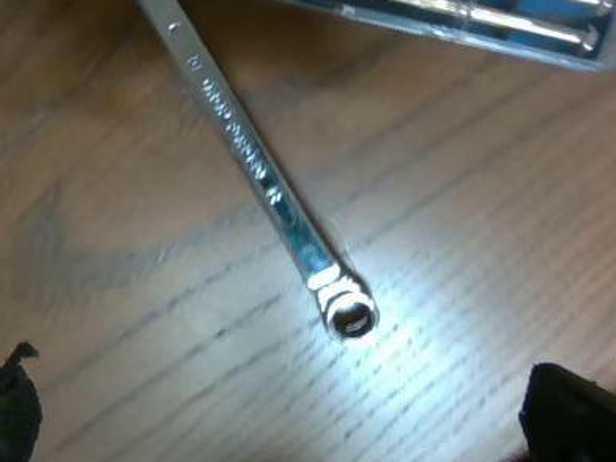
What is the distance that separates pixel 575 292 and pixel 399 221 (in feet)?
0.236

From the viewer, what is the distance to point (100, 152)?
6.16 inches

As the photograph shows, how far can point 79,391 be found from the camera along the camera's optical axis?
0.604ft

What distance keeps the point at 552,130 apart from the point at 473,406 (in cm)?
10.7

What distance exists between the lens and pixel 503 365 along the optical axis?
0.646 ft

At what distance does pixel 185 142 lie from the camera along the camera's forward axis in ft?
0.519

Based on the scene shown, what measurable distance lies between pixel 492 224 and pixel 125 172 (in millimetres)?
123

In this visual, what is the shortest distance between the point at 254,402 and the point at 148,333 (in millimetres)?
48

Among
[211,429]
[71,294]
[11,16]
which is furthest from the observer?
[211,429]

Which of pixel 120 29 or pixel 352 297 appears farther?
pixel 352 297

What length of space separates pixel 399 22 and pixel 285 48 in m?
0.034

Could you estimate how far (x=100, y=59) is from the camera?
0.147m

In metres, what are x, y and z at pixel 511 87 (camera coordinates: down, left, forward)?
(-0.045, -0.063, 0.163)

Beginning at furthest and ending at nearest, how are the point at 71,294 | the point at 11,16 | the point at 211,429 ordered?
the point at 211,429 → the point at 71,294 → the point at 11,16

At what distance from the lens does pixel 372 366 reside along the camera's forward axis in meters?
0.192

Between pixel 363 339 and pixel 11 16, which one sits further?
pixel 363 339

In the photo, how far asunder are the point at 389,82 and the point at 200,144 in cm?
6.2

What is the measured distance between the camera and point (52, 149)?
6.09 inches

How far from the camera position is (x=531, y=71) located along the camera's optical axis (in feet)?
0.531

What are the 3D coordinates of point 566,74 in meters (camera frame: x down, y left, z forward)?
(-0.049, -0.081, 0.163)

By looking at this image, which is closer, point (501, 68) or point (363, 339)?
point (501, 68)

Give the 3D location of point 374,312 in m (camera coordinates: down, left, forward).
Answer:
(0.029, -0.023, 0.184)

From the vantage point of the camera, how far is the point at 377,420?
0.200 metres
